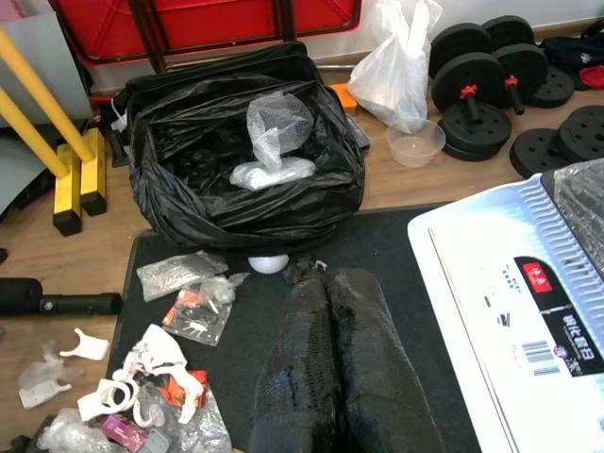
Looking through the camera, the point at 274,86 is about 36.0in away.
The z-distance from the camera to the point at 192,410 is 30.0in.
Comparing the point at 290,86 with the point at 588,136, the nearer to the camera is the point at 290,86.
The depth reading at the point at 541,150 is 43.7in.
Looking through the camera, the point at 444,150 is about 45.9in away.
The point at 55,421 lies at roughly 29.4in from the camera.
